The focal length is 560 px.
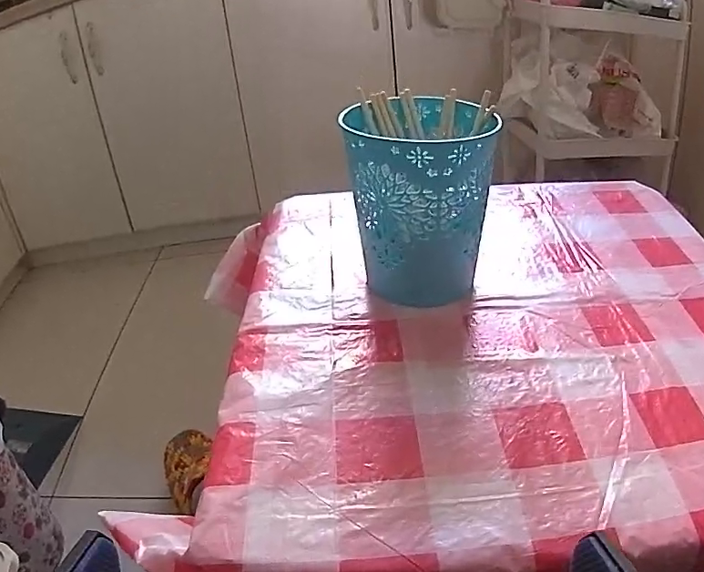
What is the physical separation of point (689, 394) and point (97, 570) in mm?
420

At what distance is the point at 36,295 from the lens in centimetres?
140.6

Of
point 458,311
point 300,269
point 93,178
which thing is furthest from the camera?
point 93,178

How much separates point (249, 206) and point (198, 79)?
371 mm

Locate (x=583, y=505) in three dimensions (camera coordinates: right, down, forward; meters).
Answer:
(0.143, 0.129, 0.303)

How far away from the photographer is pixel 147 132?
4.349ft

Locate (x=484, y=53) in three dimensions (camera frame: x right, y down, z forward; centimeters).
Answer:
(30.5, -55.5, 121.7)

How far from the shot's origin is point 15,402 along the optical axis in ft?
3.480

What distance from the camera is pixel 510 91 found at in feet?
3.533

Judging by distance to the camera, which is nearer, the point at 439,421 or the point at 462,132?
the point at 439,421

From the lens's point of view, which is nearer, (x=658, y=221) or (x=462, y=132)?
(x=462, y=132)

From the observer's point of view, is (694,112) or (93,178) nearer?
(694,112)

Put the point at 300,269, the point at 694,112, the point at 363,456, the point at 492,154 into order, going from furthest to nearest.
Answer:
the point at 694,112, the point at 300,269, the point at 492,154, the point at 363,456

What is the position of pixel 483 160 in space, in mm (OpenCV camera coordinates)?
(101, -99, 423)

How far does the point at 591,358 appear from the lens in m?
0.419

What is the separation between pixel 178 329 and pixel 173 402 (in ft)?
0.751

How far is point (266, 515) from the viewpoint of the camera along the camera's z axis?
0.313 m

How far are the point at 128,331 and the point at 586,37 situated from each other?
117.6cm

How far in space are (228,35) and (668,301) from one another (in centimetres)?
110.9

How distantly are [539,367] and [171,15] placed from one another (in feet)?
3.840

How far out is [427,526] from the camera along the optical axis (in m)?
0.301

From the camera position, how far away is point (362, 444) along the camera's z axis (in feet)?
1.183

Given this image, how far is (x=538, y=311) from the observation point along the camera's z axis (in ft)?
1.565
